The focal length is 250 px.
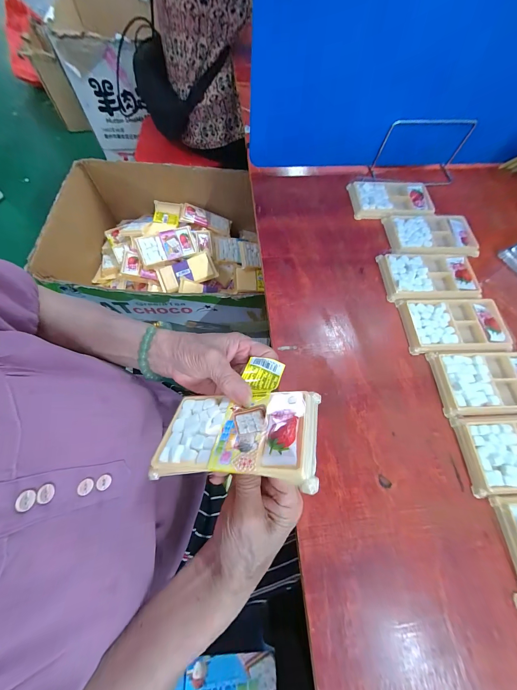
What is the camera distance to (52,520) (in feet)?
0.61

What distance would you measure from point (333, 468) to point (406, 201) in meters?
0.44

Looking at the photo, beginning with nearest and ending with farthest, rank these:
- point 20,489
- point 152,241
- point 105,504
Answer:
point 20,489 → point 105,504 → point 152,241

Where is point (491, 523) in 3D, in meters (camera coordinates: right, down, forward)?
(0.236, 0.181, 0.256)

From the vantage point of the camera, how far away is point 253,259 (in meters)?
0.68

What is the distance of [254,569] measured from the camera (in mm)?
190

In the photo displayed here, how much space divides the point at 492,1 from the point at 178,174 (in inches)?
22.85

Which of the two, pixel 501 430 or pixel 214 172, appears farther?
pixel 214 172

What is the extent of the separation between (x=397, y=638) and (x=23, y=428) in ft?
1.14

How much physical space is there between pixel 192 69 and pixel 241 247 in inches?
17.48

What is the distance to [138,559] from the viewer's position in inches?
8.52

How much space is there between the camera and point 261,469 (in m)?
0.17

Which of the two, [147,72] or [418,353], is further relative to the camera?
[147,72]

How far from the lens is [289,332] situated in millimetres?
329

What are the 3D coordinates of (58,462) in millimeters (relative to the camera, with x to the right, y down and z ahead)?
(-156, 91, 197)

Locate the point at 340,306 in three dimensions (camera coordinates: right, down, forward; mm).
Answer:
(113, -54, 347)

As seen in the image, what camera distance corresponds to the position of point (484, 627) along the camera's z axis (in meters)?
0.22

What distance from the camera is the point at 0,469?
0.16 meters

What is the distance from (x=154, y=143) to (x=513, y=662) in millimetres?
1470

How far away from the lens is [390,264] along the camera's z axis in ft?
1.21

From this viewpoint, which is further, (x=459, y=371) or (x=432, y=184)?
(x=432, y=184)

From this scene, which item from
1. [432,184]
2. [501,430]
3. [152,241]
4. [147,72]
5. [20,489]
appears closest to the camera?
[20,489]

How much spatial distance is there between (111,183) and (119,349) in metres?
0.61
